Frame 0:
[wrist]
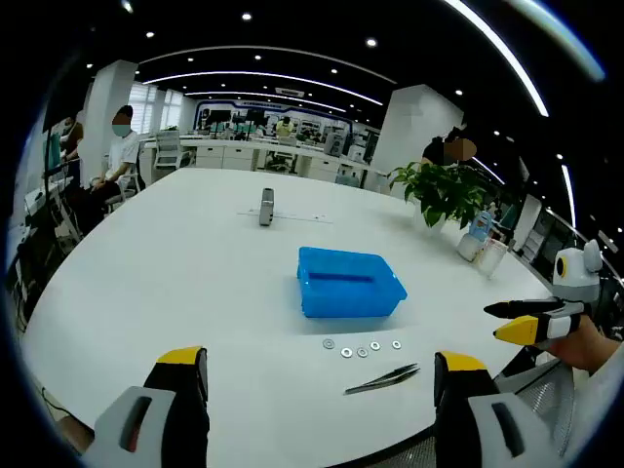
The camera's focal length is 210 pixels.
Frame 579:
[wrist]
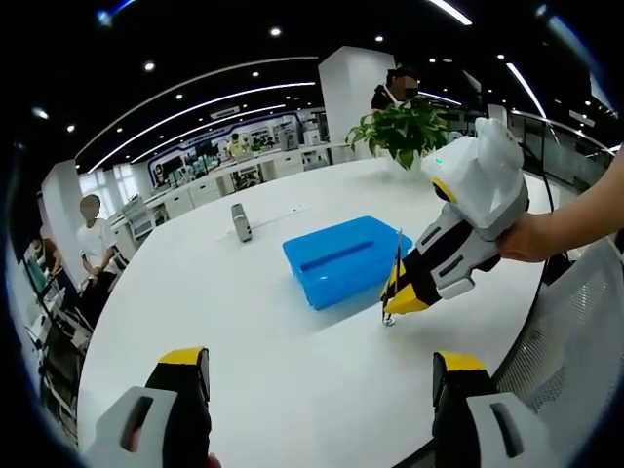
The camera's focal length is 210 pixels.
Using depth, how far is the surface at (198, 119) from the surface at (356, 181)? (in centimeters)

504.1

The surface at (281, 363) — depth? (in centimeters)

20.7

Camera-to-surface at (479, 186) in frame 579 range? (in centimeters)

10.1

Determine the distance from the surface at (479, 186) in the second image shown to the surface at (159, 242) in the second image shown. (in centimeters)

90.5

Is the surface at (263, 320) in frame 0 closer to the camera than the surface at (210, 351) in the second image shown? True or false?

false

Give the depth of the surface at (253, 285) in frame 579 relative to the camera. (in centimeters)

33.4

